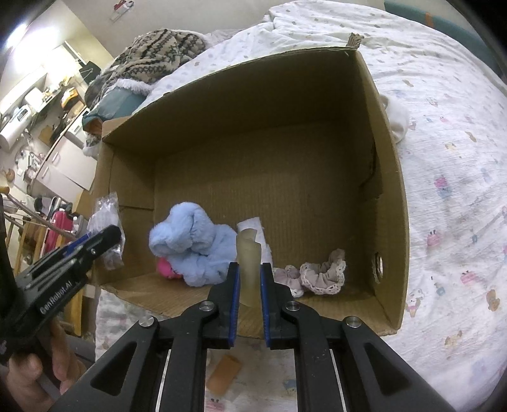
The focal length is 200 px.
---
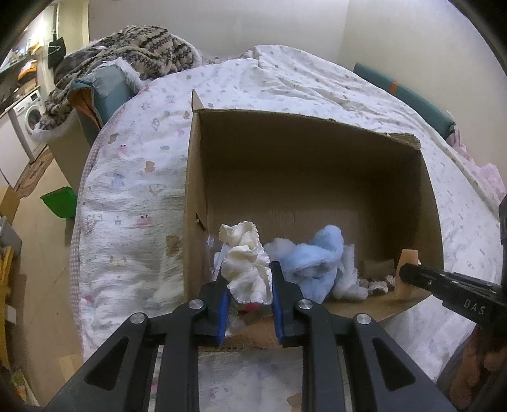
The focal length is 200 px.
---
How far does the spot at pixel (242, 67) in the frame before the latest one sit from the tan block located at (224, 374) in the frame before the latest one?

Roughly 10.8 in

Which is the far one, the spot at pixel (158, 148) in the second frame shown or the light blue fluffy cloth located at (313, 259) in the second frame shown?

The spot at pixel (158, 148) in the second frame shown

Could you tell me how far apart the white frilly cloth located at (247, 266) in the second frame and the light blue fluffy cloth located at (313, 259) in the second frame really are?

Roughly 3.0 in

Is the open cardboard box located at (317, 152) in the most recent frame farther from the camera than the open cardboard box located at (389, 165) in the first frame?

Yes

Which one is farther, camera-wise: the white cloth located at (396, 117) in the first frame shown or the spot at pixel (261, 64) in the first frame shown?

The white cloth located at (396, 117) in the first frame shown

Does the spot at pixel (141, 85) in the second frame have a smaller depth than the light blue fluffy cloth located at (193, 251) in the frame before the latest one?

No

